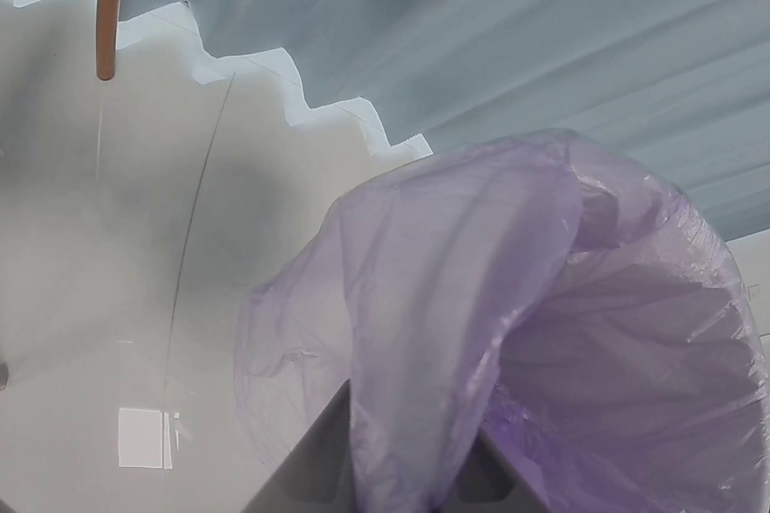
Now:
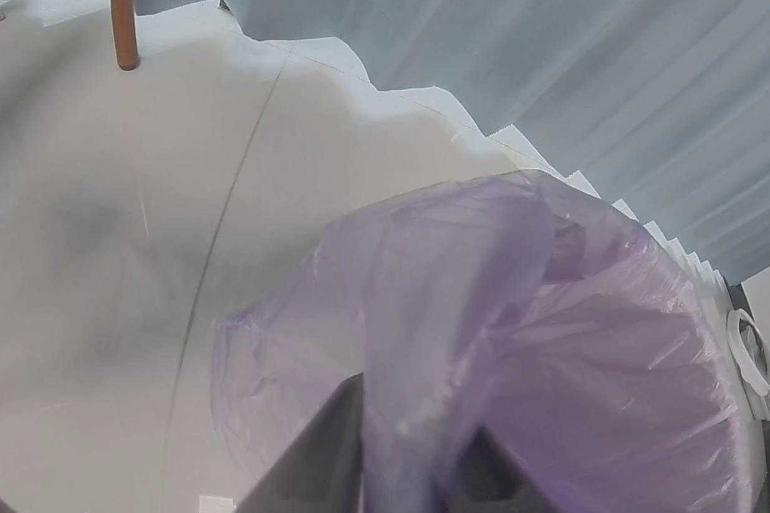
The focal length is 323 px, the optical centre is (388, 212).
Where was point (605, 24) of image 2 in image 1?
[500, 92]
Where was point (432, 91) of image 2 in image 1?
[358, 102]
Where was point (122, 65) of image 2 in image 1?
[101, 76]
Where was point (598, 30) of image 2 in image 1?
[493, 95]
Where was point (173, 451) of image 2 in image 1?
[171, 367]
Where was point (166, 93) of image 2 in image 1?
[143, 106]
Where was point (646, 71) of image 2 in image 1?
[531, 123]
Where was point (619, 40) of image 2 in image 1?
[515, 96]
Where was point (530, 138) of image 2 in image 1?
[431, 145]
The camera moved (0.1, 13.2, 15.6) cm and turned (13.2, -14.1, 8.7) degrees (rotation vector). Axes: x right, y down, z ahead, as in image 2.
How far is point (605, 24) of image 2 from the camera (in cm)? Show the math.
Match in image 1: (500, 92)
Lens distortion: too large to triangulate
Depth ≈ 35.6 cm
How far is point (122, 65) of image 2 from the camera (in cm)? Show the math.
Match in image 1: (101, 76)
Lens distortion: too large to triangulate
Depth ≈ 30.2 cm
